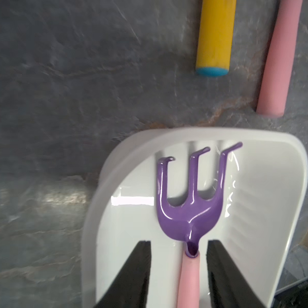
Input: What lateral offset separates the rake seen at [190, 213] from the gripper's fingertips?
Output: My estimate is 1.3 centimetres to the right.
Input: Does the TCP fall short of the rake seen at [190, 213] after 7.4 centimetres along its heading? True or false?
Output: False
